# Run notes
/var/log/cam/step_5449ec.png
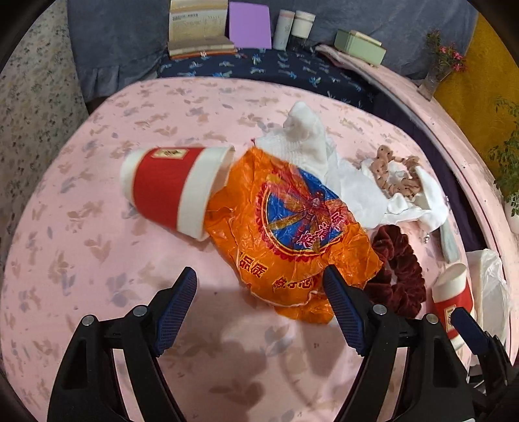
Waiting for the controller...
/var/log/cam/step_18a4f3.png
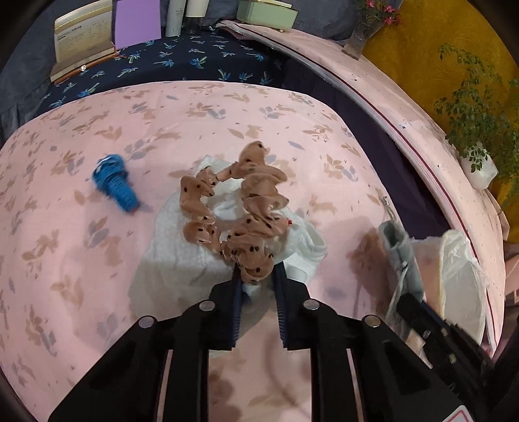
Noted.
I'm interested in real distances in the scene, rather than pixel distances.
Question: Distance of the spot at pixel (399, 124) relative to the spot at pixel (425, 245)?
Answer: about 9.1 inches

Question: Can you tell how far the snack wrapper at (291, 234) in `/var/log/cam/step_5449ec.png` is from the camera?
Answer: about 5.0 inches

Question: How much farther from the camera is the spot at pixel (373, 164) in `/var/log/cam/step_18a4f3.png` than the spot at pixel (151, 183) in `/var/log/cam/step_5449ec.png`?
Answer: 14.5 inches

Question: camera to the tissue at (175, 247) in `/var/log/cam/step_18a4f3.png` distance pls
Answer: about 4.4 inches

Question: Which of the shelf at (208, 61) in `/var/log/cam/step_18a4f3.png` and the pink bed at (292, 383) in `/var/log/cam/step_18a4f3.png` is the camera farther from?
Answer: the shelf

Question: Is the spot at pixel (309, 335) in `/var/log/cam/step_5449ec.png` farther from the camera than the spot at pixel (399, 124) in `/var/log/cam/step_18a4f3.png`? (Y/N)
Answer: N

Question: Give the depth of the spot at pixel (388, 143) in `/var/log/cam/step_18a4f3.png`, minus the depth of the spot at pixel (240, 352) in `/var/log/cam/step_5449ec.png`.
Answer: 11.3 inches

